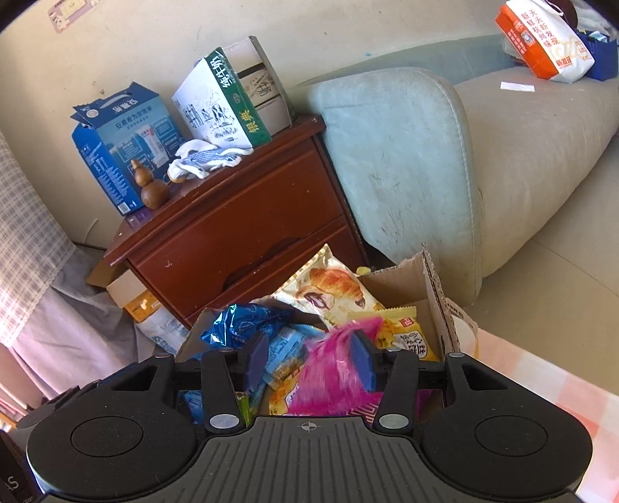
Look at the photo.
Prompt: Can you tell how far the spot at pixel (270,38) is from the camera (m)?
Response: 0.678 m

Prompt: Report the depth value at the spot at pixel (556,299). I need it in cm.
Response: 49.8 cm

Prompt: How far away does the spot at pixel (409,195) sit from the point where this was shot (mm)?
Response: 393 mm

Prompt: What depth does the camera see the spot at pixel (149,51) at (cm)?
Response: 56.6 cm

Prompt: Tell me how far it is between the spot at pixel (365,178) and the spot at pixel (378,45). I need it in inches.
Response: 28.4 in

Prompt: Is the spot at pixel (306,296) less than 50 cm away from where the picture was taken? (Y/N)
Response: Y

